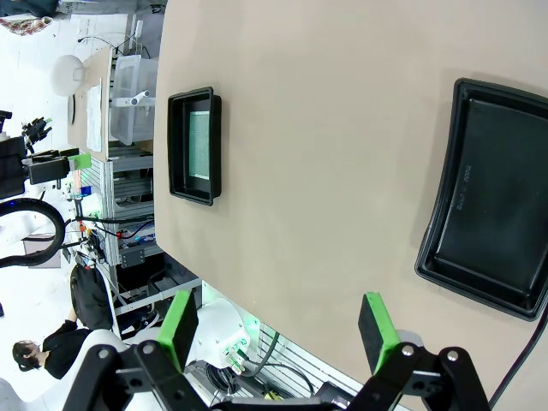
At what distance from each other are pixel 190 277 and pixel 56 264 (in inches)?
52.59

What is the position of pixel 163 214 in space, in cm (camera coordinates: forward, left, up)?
(67.2, 25.3, -0.1)

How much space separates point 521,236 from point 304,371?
0.572 meters

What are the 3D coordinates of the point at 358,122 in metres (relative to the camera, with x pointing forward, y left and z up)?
(0.322, -0.094, 0.102)

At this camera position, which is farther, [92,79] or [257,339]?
[92,79]

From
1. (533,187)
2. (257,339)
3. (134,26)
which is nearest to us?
(533,187)

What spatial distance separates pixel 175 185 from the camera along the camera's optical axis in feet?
1.850

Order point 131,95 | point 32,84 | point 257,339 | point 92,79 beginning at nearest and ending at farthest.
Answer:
point 257,339 → point 92,79 → point 131,95 → point 32,84

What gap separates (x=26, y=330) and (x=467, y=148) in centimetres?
341.4

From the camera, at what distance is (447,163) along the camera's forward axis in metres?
0.236

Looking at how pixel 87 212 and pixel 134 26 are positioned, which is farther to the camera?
pixel 134 26

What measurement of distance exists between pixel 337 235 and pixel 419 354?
27.9 cm

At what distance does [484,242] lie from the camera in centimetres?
24.8

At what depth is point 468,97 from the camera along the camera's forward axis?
224 millimetres

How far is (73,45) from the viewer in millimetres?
2183

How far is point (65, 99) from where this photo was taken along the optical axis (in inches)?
90.23

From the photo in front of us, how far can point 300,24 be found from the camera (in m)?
0.341

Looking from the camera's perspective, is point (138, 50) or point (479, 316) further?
point (138, 50)

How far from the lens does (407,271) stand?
31.3cm

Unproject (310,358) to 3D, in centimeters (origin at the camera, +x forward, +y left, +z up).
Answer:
(63.1, -8.2, -32.1)

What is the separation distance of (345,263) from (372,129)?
0.163m

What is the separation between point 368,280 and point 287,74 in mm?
280

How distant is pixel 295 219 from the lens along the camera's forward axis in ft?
1.339
